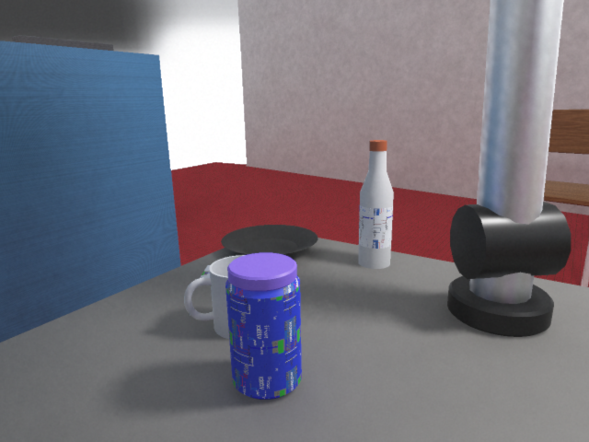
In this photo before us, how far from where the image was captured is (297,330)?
434 mm

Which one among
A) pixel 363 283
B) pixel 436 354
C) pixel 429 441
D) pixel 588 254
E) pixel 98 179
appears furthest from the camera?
pixel 588 254

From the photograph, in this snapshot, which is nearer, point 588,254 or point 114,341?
point 114,341

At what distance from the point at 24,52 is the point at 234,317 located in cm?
79.1

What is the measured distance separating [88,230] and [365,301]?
2.382 feet

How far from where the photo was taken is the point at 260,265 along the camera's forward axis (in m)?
0.427

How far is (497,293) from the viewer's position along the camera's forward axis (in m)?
0.563

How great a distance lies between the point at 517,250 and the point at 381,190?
0.260 metres

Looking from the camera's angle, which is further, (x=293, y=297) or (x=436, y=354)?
(x=436, y=354)

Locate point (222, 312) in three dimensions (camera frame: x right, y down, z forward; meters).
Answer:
(-0.095, 0.120, 0.544)

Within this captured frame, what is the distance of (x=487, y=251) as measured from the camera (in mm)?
524

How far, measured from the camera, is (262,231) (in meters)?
0.960

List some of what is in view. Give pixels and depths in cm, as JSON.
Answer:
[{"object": "bottle", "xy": [375, 211], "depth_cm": 74.3}, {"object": "jar", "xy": [264, 324], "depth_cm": 40.7}, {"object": "plate", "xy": [270, 239], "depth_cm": 93.5}]

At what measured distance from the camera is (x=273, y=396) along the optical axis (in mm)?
431

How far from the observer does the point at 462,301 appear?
0.576 metres

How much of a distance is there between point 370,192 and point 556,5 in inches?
14.28

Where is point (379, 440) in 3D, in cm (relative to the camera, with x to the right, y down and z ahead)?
(7.8, 20.2, 38.4)

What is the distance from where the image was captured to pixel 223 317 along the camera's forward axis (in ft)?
1.790
